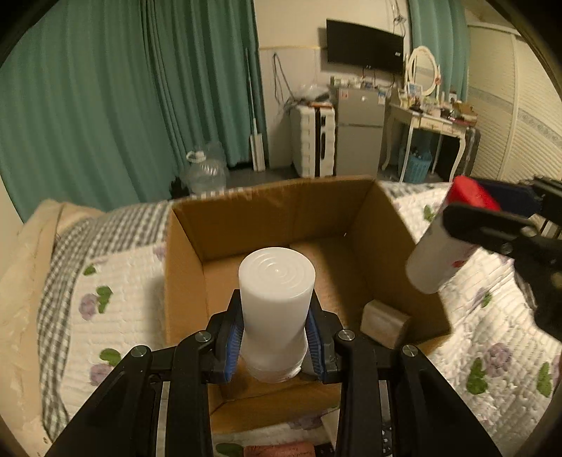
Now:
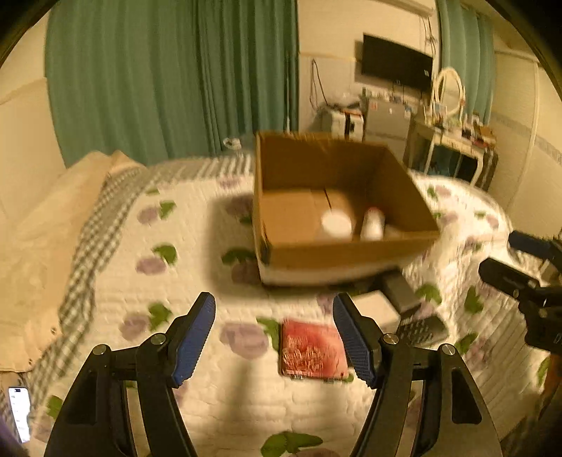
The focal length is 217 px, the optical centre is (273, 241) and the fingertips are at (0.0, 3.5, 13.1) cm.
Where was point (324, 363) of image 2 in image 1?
out of view
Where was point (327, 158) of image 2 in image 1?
[285, 211]
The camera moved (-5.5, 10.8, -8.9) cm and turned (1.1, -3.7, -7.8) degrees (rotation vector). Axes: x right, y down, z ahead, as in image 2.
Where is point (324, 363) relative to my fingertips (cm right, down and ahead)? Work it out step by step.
Same point in image 1: out of view, so can't triangulate
Depth ~ 18.1 cm
Right of the camera ~ 5.0 cm
Down from the camera ~ 11.8 cm
From the fingertips = (right, down, depth) - fingertips = (5.0, 11.8, 18.1) - (0.0, 3.5, 13.1) = (5.0, 8.3, 5.0) cm
Would closing now pinch that exact spot? no
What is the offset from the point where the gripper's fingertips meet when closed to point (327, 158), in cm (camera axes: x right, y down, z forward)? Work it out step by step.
Same point in image 1: (285, 211)
Lens distortion: too large to triangulate
Depth ~ 32.0 cm
Right of the camera ~ 8.8 cm
Down from the camera ~ -13.2 cm
From the fingertips = (right, down, depth) - fingertips = (8.8, -13.2, 32.0) - (0.0, 3.5, 13.1) = (8.8, -16.7, 18.9) cm
Would closing now pinch that exact spot? no
